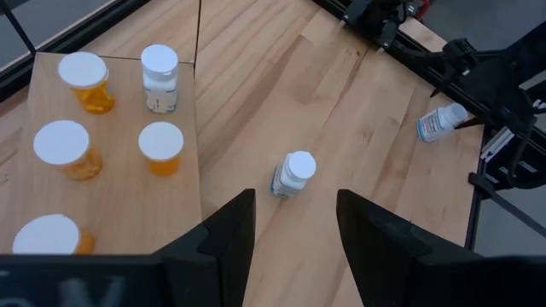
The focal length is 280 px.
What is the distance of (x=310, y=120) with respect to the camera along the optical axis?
0.501 meters

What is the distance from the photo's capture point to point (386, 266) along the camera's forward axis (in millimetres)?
70

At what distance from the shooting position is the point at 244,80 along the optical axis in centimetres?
49.1

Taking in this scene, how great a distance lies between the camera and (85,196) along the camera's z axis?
309mm

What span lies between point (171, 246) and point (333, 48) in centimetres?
60.7

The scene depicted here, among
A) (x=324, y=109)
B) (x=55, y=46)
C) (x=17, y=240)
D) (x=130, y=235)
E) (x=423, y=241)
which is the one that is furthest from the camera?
(x=324, y=109)

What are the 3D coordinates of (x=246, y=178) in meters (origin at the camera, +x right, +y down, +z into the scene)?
(-0.044, 0.034, 0.423)

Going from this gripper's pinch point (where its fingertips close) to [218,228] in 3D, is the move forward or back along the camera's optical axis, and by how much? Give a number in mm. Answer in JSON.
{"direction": "back", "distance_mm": 38}

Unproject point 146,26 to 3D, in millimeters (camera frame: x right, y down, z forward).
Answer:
(-221, -224, 472)

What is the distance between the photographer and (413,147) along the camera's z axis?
55.4cm

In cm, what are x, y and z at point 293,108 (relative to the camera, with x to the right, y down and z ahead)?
(3.4, -8.6, 50.0)

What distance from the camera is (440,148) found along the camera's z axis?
577mm

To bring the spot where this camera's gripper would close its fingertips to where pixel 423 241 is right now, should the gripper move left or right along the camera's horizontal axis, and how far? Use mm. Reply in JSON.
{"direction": "right", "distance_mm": 25}

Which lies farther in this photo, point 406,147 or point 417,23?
point 417,23

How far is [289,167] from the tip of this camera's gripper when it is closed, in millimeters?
251

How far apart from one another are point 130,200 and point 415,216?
0.457 metres

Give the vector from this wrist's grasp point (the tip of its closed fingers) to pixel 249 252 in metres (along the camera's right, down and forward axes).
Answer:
(-0.019, 0.014, -0.016)

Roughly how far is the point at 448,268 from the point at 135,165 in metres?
0.353

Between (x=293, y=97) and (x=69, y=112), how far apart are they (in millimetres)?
338

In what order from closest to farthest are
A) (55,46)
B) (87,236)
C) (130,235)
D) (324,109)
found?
(87,236)
(130,235)
(55,46)
(324,109)

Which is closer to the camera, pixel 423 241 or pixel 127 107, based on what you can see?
pixel 423 241

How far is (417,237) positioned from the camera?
6.8 cm

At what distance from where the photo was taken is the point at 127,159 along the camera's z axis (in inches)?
13.30

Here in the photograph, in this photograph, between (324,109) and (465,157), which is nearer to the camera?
(324,109)

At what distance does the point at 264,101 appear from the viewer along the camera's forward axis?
48.6 cm

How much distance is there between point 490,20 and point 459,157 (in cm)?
297.6

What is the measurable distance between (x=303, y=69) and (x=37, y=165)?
43.9cm
